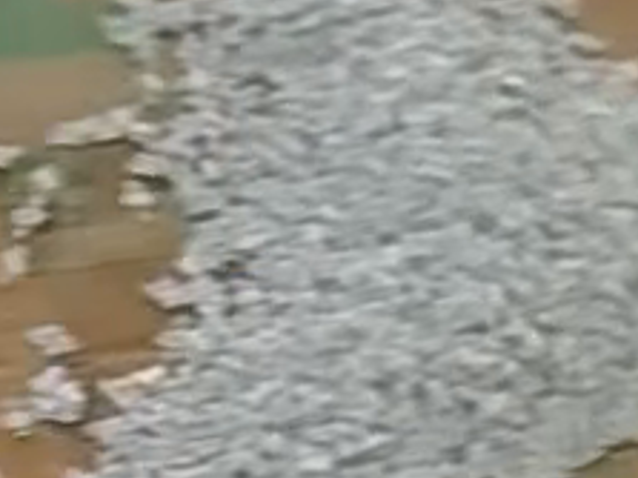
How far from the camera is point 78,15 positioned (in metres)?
0.54

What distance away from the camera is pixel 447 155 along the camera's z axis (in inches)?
19.30

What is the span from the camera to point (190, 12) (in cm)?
54.2

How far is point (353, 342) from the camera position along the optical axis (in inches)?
18.69

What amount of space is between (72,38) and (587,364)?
198 millimetres

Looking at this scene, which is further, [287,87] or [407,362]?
[287,87]

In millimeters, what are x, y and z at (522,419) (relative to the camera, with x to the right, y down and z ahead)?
(57, 50, 467)

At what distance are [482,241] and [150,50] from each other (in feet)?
0.44

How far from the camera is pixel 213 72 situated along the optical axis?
531mm

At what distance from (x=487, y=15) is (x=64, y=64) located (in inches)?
5.52

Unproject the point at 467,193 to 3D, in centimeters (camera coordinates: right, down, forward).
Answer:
(4.4, -1.3, 48.4)

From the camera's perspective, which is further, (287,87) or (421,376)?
(287,87)

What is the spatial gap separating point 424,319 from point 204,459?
0.07 m

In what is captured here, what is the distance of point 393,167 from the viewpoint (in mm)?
497

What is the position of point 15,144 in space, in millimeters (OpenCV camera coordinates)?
(-96, -30, 519)

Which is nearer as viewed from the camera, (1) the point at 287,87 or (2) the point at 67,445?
(2) the point at 67,445

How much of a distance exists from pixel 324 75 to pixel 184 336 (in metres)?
0.10

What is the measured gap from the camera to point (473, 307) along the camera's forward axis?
0.47 metres

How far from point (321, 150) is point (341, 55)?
0.112 feet

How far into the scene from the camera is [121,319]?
0.49m

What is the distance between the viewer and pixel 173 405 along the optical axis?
0.48 metres
